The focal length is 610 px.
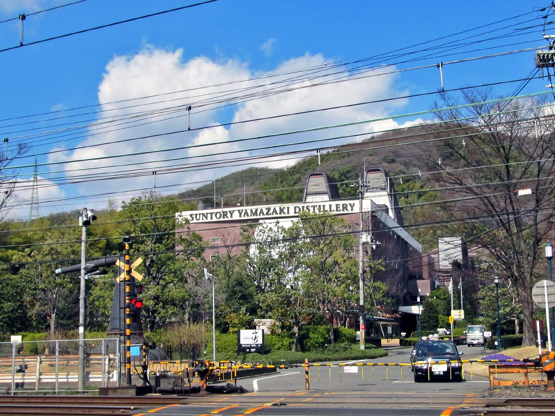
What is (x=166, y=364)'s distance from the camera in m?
27.2

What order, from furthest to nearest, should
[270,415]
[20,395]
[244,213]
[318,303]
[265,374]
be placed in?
[244,213]
[318,303]
[265,374]
[20,395]
[270,415]

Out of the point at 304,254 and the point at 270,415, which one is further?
the point at 304,254

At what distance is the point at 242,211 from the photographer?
71069 mm

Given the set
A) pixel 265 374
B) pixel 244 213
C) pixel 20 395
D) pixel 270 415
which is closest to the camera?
pixel 270 415

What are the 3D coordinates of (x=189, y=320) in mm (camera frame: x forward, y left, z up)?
(46274, 6737, -8568)

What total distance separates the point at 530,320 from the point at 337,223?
15.7 metres

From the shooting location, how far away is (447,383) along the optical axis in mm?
21943

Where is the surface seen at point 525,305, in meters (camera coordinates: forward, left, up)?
(37.37, -15.12, -5.95)

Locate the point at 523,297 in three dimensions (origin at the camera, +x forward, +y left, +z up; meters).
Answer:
(37.18, -14.95, -5.45)

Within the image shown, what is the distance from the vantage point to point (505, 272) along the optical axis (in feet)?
150

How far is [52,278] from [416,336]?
4234cm

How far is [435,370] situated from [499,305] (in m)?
35.7

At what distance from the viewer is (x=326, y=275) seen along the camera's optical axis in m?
47.2

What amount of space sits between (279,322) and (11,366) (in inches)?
951

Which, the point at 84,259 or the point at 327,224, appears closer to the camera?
the point at 84,259

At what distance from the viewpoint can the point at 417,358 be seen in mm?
23479

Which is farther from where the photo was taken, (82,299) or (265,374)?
(265,374)

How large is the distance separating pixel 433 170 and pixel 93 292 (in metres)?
25.1

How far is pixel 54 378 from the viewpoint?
2386 cm

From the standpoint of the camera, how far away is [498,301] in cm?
4853

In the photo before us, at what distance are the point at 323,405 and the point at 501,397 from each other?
4.51 metres

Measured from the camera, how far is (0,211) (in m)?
52.5
